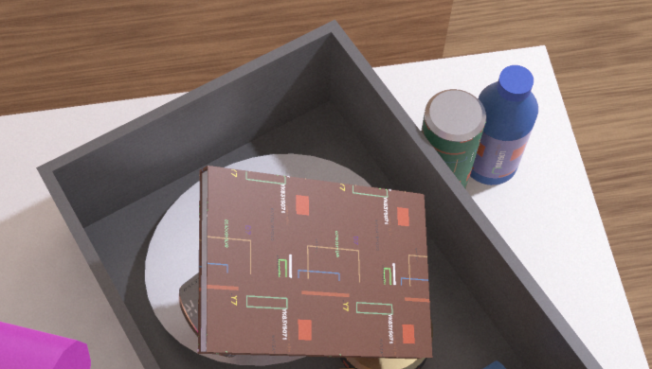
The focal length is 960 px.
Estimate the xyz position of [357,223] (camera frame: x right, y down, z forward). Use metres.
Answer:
(0.025, 0.031, 0.769)

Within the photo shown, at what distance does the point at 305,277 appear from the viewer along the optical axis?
28.84 inches

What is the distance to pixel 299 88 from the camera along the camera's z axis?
0.935 metres

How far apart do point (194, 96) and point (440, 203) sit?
237mm

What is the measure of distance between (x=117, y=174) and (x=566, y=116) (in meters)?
0.453

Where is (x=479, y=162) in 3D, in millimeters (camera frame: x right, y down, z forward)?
(147, -21, 918)

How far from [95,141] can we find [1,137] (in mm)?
190

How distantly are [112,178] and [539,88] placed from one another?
1.458ft

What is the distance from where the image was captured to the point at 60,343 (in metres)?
0.447

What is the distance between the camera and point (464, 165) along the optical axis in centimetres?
86.5

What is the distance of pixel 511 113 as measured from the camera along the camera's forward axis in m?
0.846

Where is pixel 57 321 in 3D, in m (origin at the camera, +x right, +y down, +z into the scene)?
(-0.246, 0.125, 0.880)

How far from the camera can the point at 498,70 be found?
1.010m

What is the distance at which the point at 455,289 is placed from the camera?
89.3 cm

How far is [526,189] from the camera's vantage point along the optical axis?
94.5cm

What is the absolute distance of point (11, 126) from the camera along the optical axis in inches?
38.42
